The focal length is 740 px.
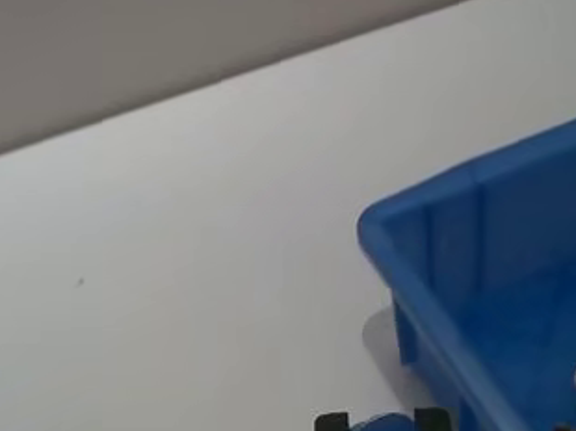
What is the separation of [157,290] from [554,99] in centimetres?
24.6

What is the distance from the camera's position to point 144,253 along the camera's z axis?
14.55 inches

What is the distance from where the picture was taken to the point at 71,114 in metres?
0.463

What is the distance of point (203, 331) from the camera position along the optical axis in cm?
33.1

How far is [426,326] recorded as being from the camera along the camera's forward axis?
225mm

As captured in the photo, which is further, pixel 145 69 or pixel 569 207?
pixel 145 69

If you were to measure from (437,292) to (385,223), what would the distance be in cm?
5.4

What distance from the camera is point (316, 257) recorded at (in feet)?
1.153

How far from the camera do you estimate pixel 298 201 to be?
0.381 metres

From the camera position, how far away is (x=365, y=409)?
29.1 centimetres

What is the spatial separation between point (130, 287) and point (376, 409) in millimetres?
133

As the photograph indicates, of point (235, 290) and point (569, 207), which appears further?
point (235, 290)

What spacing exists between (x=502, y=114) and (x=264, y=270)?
16.8 cm

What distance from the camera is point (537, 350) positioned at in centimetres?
29.0

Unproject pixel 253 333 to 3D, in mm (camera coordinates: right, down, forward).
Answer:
(-15, 52, 326)

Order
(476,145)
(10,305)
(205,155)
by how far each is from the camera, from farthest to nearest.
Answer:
1. (205,155)
2. (476,145)
3. (10,305)

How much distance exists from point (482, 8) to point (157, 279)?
11.63 inches

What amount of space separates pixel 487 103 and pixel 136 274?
8.58 inches

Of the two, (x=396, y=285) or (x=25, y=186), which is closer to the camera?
(x=396, y=285)

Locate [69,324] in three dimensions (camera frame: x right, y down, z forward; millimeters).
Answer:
(-99, 49, 344)

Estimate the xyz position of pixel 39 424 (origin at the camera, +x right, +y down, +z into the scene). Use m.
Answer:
(-0.101, 0.085, 0.309)

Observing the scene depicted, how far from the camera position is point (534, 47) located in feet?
1.480

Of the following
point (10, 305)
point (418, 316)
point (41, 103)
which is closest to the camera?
point (418, 316)
